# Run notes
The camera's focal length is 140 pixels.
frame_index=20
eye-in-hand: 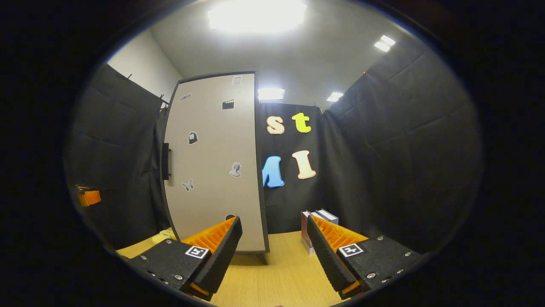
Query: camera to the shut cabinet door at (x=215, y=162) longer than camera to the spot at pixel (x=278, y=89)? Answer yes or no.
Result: no
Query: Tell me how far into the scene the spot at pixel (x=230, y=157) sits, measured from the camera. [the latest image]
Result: around 0.423 metres
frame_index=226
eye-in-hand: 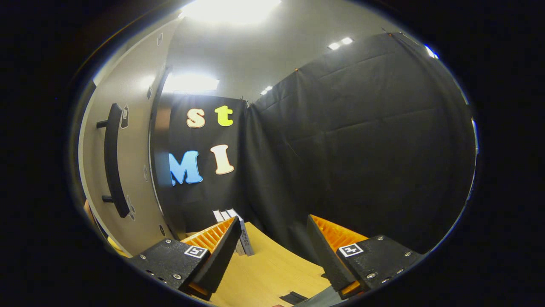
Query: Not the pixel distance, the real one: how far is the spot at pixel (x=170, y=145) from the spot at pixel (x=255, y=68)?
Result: around 2.201 metres
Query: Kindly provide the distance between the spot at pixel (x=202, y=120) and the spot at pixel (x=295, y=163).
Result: around 0.946 metres
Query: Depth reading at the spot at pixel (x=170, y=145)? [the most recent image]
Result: around 0.881 metres
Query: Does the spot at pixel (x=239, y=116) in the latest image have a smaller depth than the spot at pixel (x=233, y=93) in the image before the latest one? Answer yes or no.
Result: no
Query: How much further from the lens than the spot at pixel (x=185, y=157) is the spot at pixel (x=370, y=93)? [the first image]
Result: around 0.154 metres
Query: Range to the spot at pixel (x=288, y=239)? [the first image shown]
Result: around 0.671 metres
